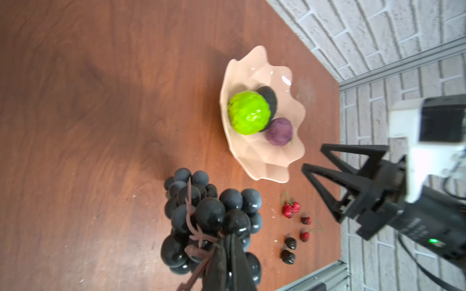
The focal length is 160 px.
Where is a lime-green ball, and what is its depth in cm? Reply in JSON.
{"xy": [248, 112], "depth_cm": 28.4}
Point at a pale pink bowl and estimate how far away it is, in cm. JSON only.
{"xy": [265, 174], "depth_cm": 32.4}
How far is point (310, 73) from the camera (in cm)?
61.0
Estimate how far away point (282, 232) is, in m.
0.437
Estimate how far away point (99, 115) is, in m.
0.213
